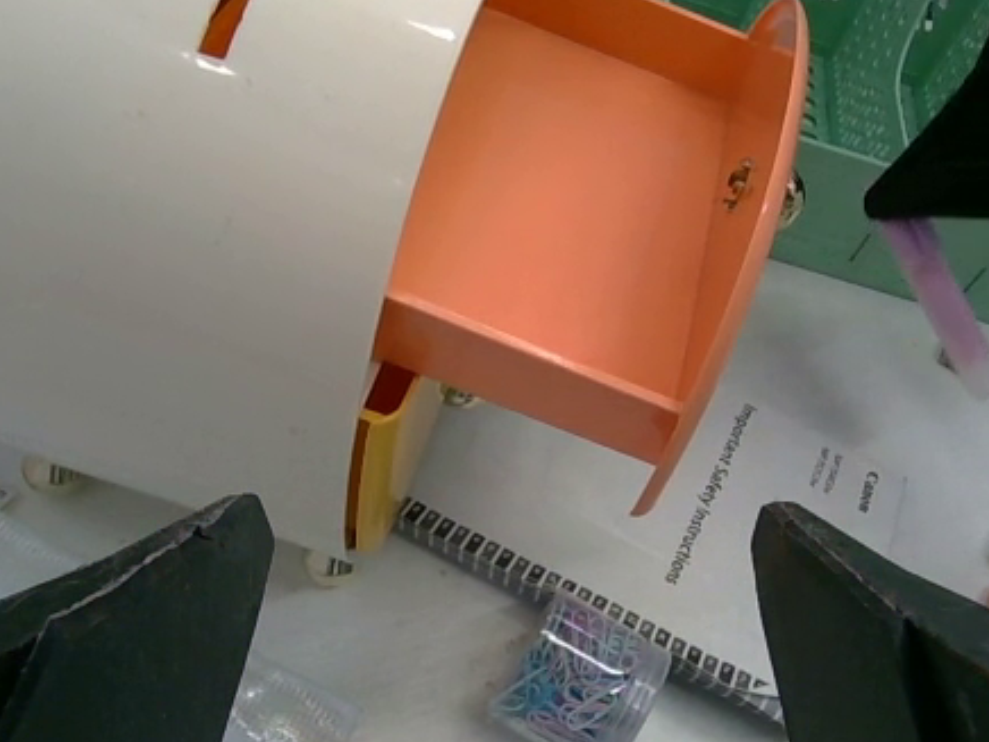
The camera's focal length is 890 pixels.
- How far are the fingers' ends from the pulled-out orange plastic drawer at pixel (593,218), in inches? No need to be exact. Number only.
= 6
